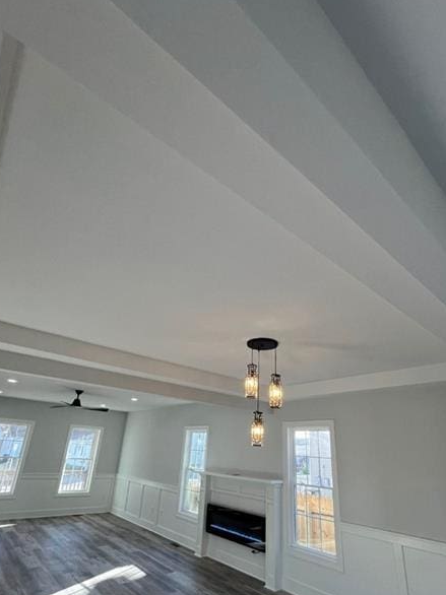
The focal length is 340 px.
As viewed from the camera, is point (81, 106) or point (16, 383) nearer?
point (81, 106)

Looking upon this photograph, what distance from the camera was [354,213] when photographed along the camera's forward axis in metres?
1.10

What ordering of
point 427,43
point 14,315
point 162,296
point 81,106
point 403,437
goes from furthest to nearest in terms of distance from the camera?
point 403,437, point 14,315, point 162,296, point 81,106, point 427,43

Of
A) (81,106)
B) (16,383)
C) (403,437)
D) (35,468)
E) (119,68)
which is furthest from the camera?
(35,468)

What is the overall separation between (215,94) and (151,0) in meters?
0.19

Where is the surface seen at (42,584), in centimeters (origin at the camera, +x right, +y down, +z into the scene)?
(-227, 362, 395)

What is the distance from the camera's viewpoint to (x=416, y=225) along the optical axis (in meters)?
1.15

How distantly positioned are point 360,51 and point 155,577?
573 centimetres

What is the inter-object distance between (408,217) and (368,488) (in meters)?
3.79

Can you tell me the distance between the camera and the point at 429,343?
113 inches

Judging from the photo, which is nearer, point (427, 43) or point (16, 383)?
point (427, 43)

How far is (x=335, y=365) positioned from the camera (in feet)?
12.0

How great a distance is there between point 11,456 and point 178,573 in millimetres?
4985

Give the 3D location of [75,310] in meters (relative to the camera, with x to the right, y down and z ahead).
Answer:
(-1.16, 0.12, 2.70)

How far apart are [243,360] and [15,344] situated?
87.6 inches

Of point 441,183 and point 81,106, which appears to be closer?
point 81,106

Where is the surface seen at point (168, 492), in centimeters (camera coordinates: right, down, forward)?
(-111, 397, 649)

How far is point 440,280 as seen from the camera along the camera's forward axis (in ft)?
4.76

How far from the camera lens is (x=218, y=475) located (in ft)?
17.3

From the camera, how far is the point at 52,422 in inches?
310

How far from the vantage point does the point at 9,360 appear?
11.7ft

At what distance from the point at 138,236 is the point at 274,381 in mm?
1453

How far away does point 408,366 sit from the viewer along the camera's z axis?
3.52m
